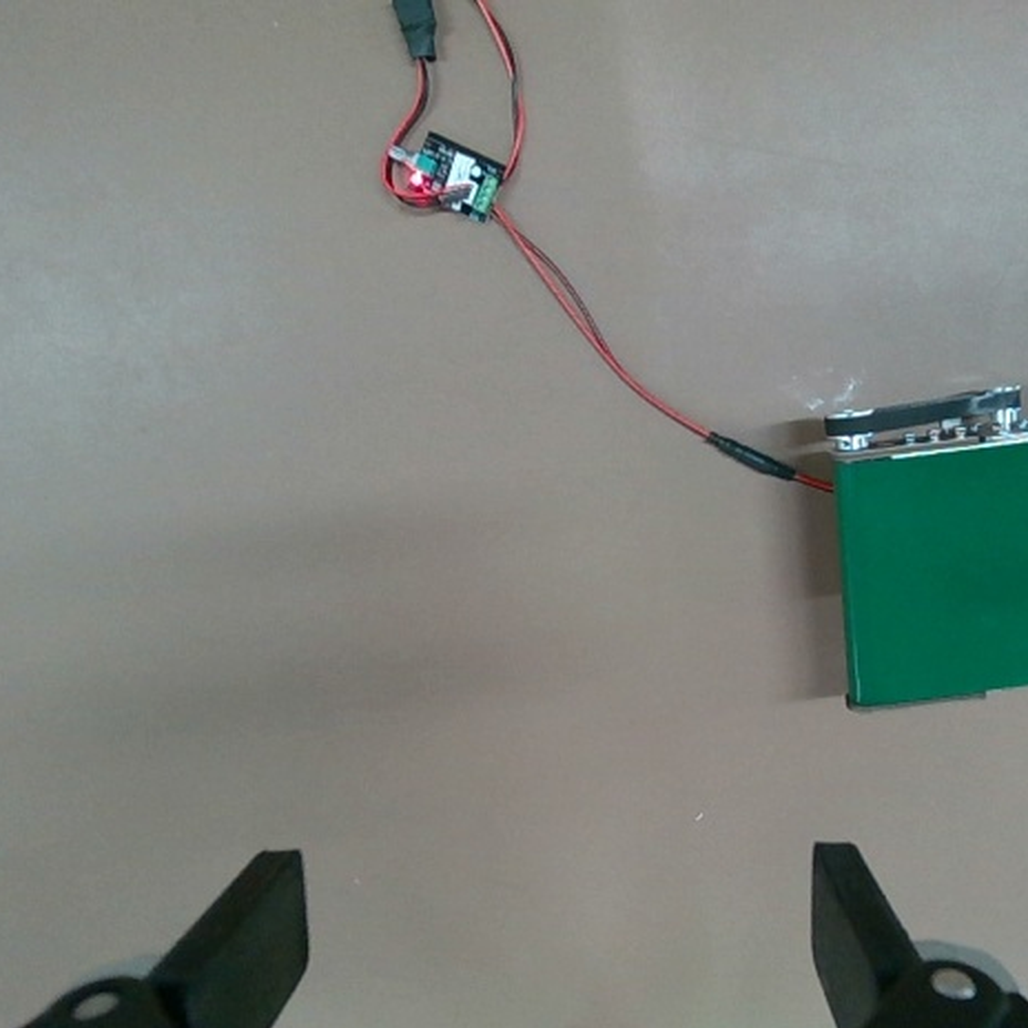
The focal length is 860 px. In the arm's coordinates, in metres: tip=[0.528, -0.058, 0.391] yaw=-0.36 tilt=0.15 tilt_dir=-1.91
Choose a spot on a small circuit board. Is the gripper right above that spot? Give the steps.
Small circuit board: at (450, 167)
Spot straight below the gripper: (600, 490)
Gap right in the picture ≈ -0.084 m
Gap up in the picture ≈ 0.194 m
Picture right, in the arm's axes = (cos(yaw), sin(yaw)) = (cos(-0.36), sin(-0.36)) = (0.936, -0.352)
Picture up, in the arm's axes = (-sin(yaw), cos(yaw)) = (0.352, 0.936)
Move = gap right · picture right + gap up · picture up = -0.084 · (0.936, -0.352) + 0.194 · (0.352, 0.936) = (-0.010, 0.211) m
Target = tip + move = (0.528, -0.058) + (-0.010, 0.211) = (0.518, 0.153) m
Length of the move = √((-0.010)² + 0.211²) = 0.211 m
Lined up (within 0.02 m)? 0.211 ≥ 0.02, so no
